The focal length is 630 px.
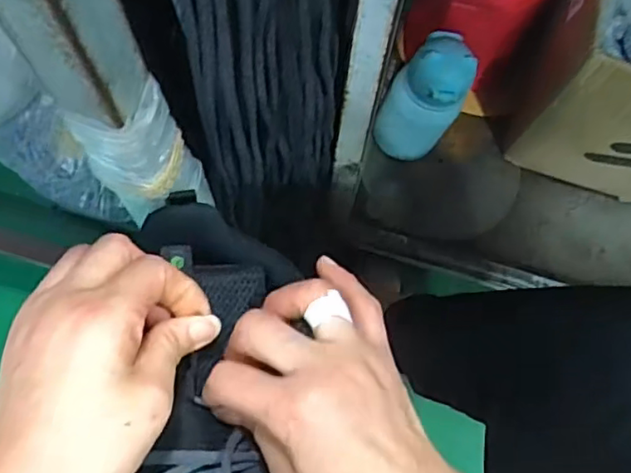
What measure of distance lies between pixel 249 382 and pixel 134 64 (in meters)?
0.144

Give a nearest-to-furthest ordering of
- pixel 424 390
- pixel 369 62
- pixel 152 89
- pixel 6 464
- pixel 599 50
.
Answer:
pixel 6 464
pixel 152 89
pixel 369 62
pixel 599 50
pixel 424 390

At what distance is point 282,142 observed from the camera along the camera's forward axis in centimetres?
42.6

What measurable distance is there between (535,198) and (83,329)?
2.192ft

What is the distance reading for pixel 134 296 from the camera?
0.840 feet

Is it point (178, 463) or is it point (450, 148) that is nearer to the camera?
point (178, 463)

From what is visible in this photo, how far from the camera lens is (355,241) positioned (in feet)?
2.489

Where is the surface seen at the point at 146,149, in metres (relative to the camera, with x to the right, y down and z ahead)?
(-0.078, -0.040, 0.289)

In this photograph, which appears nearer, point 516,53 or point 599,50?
point 599,50

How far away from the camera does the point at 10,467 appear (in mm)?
226

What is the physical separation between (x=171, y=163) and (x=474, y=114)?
568 mm

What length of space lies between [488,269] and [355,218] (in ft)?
0.559

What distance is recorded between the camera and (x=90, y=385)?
9.34 inches

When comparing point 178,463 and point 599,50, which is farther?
point 599,50

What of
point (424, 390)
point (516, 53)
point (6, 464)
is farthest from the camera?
point (516, 53)

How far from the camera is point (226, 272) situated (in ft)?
1.088

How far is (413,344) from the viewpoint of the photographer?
63.6 centimetres

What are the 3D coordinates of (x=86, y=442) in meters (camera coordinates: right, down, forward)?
(-0.085, 0.077, 0.232)

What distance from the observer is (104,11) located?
0.711ft

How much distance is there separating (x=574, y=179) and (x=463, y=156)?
14.1cm

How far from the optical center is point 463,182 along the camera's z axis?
0.777 meters

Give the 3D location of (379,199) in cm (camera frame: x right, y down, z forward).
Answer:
(7.9, -4.5, 76.4)

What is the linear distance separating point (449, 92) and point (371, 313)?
380 millimetres
